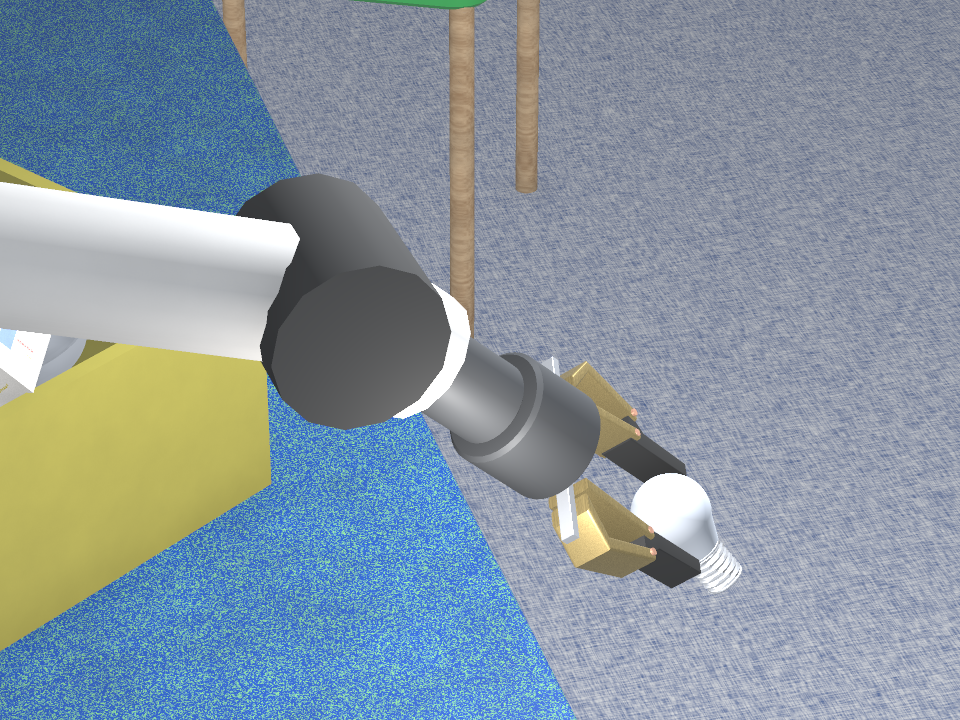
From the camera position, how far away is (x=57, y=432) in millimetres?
1921

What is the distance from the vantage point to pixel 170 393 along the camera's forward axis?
6.548ft

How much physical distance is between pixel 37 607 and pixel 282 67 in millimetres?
2225

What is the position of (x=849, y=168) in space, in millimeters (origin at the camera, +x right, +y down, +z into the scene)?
(479, -248, 3870)

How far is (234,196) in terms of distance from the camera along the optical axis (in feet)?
8.133

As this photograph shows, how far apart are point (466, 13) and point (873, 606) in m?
0.787

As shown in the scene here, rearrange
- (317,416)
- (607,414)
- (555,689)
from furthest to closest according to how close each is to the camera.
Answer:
(555,689) > (607,414) > (317,416)

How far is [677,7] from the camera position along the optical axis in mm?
4285

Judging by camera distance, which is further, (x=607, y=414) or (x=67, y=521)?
(x=67, y=521)

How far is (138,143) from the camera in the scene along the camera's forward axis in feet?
8.395

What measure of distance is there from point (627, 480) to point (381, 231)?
1.714 metres

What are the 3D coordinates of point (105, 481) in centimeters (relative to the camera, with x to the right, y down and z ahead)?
(-24.8, 8.0, 197.5)

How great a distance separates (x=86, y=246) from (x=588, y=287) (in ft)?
7.015

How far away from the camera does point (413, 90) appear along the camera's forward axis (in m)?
4.059

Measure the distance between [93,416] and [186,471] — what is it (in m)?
0.115

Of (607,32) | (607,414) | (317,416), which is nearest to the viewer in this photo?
(317,416)

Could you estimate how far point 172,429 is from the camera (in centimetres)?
201.1

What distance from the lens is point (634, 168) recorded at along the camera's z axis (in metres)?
3.869

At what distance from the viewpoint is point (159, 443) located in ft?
6.579

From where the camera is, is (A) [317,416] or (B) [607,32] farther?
(B) [607,32]

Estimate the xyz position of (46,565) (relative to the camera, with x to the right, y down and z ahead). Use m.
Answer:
(-0.284, 0.135, 1.958)

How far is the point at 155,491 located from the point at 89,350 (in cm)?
19.5
